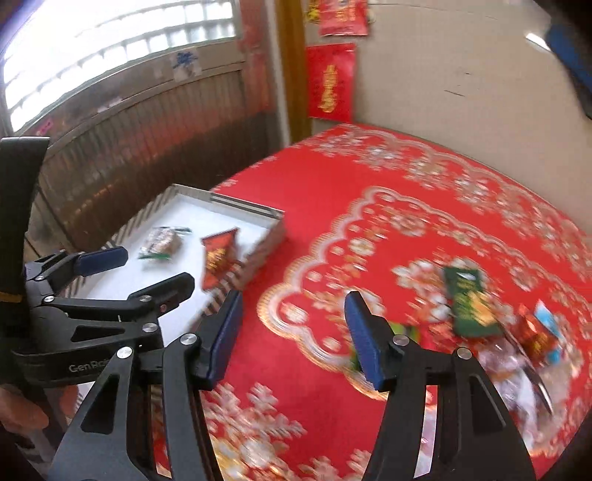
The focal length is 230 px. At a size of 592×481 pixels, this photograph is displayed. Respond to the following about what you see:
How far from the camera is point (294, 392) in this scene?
16.0cm

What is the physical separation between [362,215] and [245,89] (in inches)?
20.63

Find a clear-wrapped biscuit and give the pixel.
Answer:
(160, 241)

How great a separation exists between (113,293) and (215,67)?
559 millimetres

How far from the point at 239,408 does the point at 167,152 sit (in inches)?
21.74

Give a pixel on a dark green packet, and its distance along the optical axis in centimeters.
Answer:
(468, 300), 17.5 centimeters

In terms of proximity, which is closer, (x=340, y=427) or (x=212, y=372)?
(x=212, y=372)

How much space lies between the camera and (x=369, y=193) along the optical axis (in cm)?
33.7

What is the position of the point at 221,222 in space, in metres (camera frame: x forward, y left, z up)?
(0.311, 0.102, 0.027)

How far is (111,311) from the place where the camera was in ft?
0.262

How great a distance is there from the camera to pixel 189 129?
1.595 ft

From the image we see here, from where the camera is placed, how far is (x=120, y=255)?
6.49 inches

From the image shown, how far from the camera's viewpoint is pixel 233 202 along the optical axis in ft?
0.967

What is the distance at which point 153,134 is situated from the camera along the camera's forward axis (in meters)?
0.419

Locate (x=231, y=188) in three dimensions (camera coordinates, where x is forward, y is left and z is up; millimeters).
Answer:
(381, 108, 94)

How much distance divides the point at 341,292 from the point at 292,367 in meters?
0.090

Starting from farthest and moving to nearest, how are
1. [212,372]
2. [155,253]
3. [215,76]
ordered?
1. [215,76]
2. [155,253]
3. [212,372]

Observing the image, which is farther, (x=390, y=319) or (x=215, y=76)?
(x=215, y=76)

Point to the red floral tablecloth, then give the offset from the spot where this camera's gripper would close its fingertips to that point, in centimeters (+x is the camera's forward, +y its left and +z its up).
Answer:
(370,208), offset (18.1, -11.0, 8.5)

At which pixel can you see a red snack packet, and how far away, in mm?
(217, 258), 229 mm

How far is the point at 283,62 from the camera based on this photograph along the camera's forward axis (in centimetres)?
53.4
